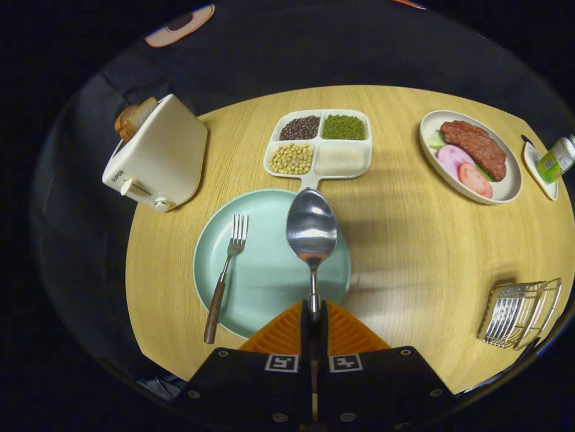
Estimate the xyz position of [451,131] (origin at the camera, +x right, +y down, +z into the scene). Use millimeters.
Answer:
(254, -164, 204)

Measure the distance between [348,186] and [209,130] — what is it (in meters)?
0.400

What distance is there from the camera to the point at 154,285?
0.308m

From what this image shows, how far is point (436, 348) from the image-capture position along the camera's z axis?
13.3 cm

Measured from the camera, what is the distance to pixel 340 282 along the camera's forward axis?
197 mm

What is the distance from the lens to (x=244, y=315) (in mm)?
226

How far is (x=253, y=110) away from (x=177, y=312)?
522mm

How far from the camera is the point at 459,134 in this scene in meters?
0.196

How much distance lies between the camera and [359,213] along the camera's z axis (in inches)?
9.42

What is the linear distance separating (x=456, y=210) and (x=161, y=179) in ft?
1.437

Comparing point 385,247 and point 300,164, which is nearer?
point 385,247

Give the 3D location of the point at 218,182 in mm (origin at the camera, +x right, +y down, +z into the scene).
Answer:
(-128, -70, 341)

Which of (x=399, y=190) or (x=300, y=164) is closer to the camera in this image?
(x=399, y=190)

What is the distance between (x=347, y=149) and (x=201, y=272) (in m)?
0.294

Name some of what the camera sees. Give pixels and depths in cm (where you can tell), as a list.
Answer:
- pale green plate [262, 270]: 24.5 cm
- wire cutlery holder [520, 313]
- tabletop [406, 240]: 20.6 cm
- small bottle [557, 159]
- little saucer [550, 189]
- cream toaster [157, 157]: 23.4 cm

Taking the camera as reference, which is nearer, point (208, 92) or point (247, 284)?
point (247, 284)

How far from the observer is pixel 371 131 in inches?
11.25

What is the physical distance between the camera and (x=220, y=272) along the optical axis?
26.1 cm
